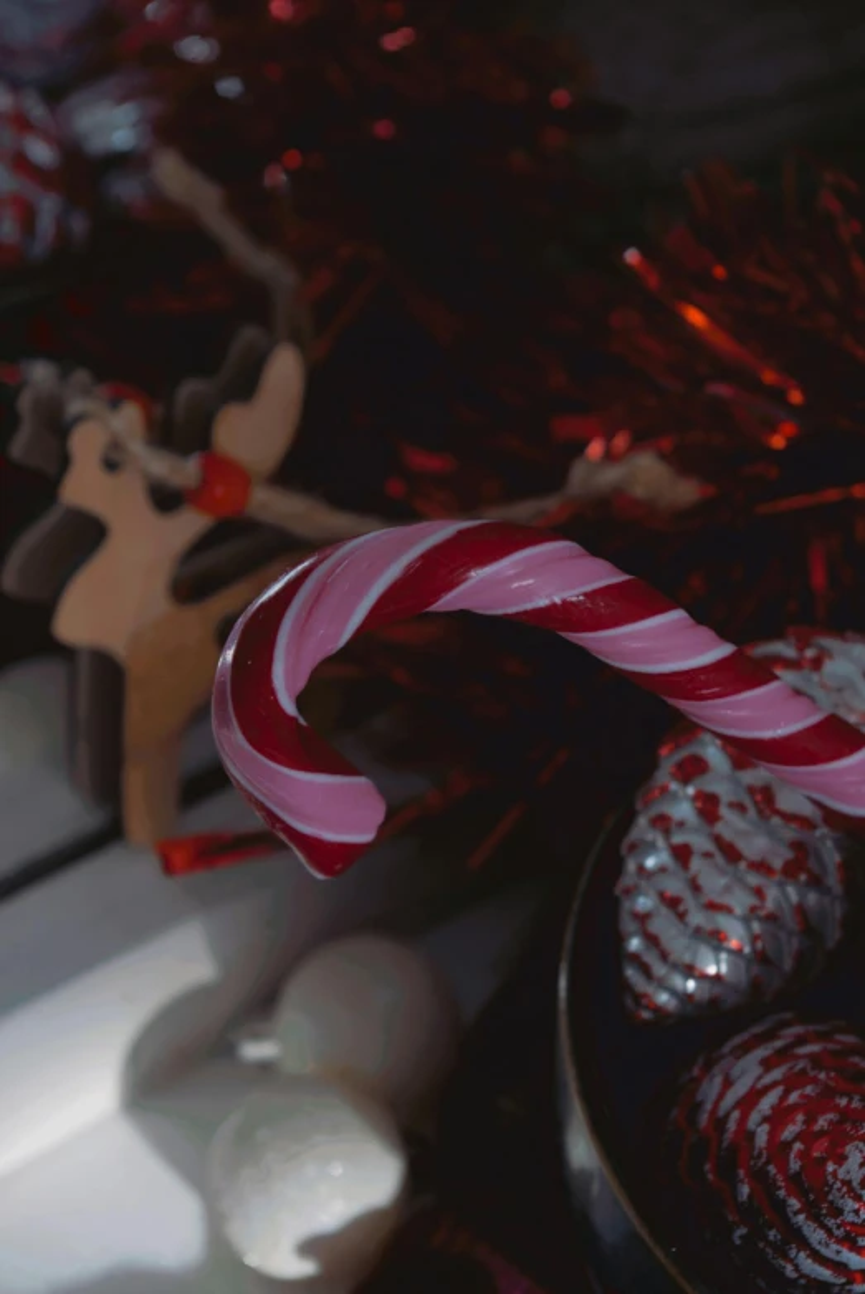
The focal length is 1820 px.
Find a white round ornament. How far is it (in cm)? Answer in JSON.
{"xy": [308, 1182], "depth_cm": 25.2}
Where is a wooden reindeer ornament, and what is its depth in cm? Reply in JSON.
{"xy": [146, 576], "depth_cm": 29.7}
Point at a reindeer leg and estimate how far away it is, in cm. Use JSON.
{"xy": [151, 791], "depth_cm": 31.2}
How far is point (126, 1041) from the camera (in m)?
0.290
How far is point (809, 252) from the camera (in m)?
0.288
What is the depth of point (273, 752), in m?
0.210
